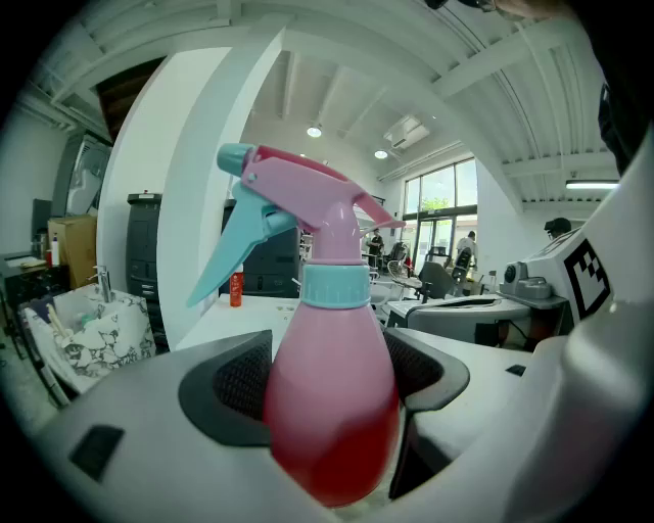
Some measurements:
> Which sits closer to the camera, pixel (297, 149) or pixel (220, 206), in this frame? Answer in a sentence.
Of pixel (297, 149) and pixel (220, 206), the camera is closer to pixel (220, 206).
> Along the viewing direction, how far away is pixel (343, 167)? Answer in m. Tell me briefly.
The depth of pixel (343, 167) is 6.0 m.
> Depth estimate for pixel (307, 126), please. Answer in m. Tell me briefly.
The range from the camera to pixel (307, 126) is 4.9 m.
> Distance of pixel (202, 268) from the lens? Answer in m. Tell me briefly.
By my estimate, pixel (202, 268) is 0.6 m from the camera.
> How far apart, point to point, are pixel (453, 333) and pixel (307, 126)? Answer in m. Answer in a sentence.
The direct distance between pixel (453, 333) and pixel (307, 126) works out to 7.3 m.
